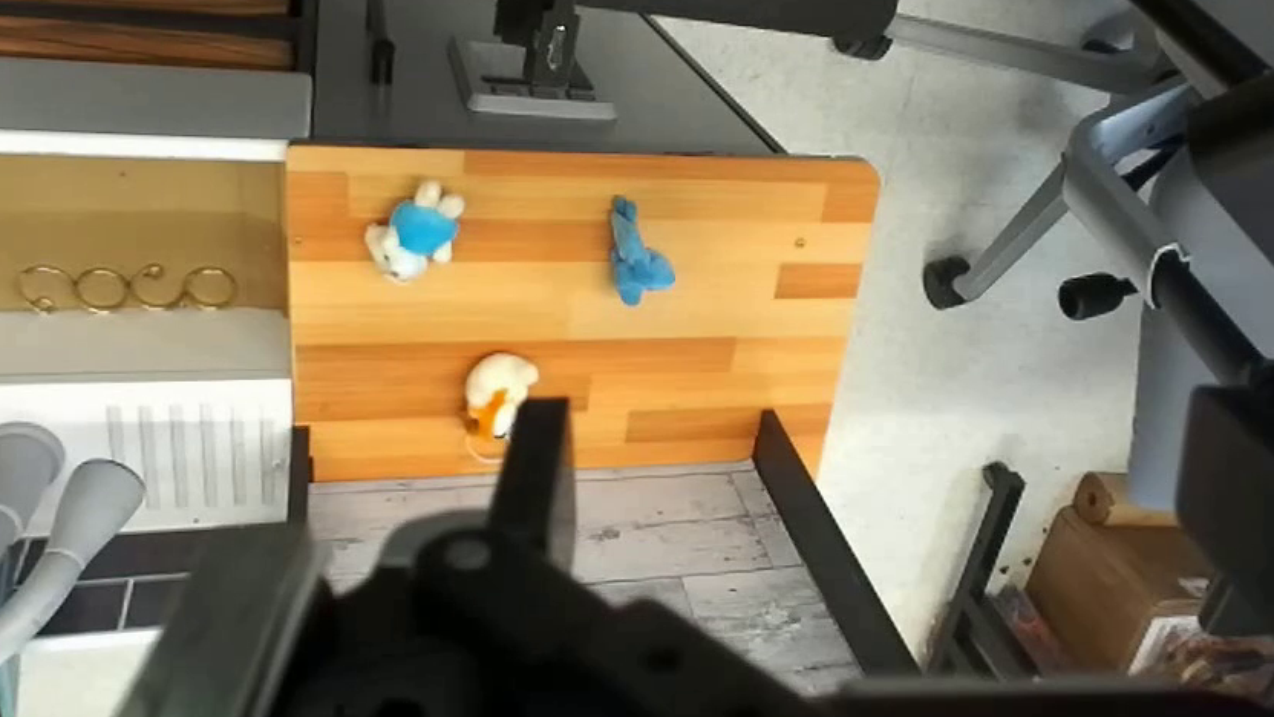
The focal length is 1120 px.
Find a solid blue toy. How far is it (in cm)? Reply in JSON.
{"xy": [642, 270], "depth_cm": 73.8}
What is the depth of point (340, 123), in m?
0.73
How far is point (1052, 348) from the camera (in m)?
1.61
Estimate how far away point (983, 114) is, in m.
1.42
